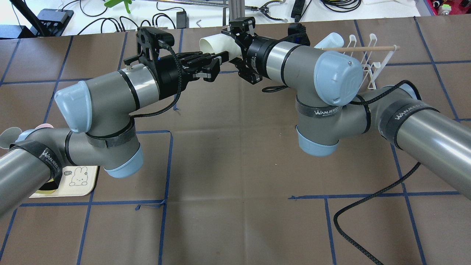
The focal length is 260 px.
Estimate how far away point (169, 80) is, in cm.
46.6
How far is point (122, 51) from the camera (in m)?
1.057
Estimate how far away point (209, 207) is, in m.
0.780
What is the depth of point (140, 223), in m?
0.773
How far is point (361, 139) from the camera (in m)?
0.842
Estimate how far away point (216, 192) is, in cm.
79.8
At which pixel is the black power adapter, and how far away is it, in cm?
(182, 18), 121.7 cm
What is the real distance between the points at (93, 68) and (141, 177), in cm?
52.6
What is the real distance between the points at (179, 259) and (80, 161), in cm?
41.3
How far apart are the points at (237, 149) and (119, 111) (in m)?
0.480
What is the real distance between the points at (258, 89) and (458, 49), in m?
0.776
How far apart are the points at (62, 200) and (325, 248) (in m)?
0.813
